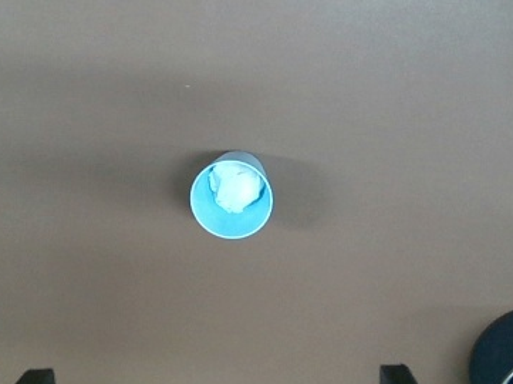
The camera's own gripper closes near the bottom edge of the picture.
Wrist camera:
The blue cup at (229, 226) — how far ahead of the fingertips along the approach axis? -> Estimated 38.2 centimeters.
